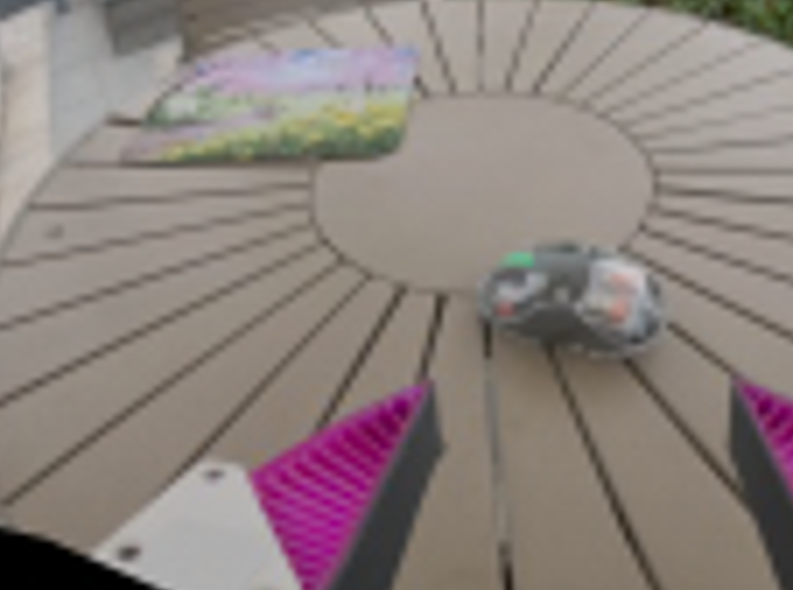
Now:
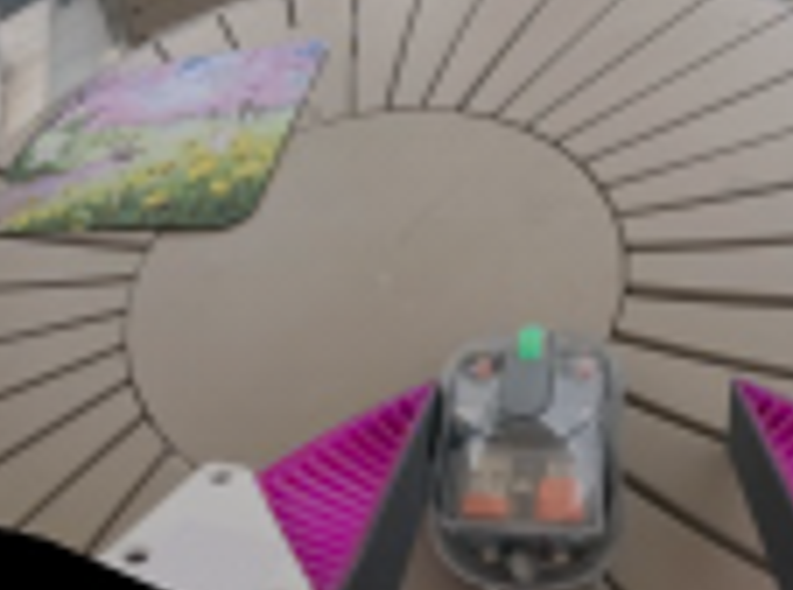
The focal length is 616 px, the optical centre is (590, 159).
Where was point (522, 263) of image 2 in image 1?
[594, 176]
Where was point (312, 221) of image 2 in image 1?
[446, 153]
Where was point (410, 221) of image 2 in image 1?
[516, 153]
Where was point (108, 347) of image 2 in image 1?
[296, 226]
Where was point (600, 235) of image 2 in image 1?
[639, 164]
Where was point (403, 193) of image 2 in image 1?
[507, 139]
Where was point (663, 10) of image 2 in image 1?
[665, 39]
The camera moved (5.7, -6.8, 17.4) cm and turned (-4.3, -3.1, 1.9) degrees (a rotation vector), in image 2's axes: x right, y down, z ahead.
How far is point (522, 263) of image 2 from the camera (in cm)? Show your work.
Match in image 1: (594, 176)
Lens distortion: small
Without the rotation = (594, 176) rotated by (4.3, 3.1, -1.9) degrees = (627, 129)
Disparity in y = 129 − 263 = -134 px
Pixels from centre = 129 − 159 = -30 px
Depth = (focal length × move down − pixels from centre × move ahead) / disparity = (616 × (-6.8) − (-30) × 17.4) / (-134) = (-4188.8 − (-522)) / (-134) = -3666.8 / (-134) = 27.4 cm
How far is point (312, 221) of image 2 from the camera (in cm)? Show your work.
Match in image 1: (446, 153)
Lens distortion: too large to triangulate
Estimated depth ≈ 29.3 cm
